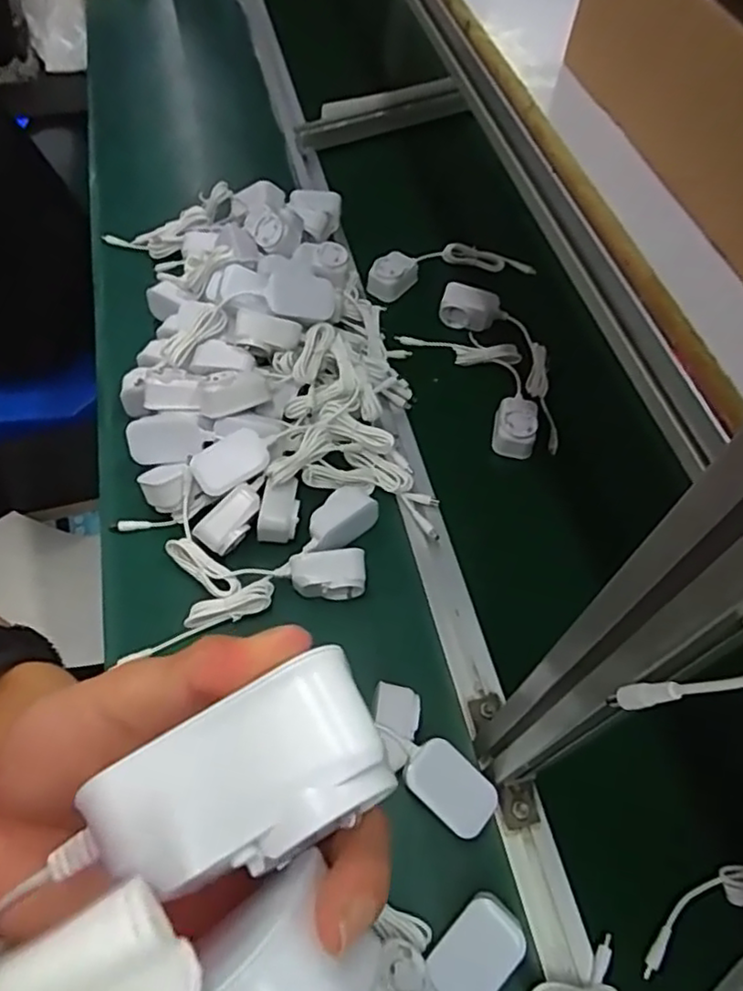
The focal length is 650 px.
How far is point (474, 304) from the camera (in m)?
0.791
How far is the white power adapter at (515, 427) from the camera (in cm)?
72.4
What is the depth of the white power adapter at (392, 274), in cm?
84.1
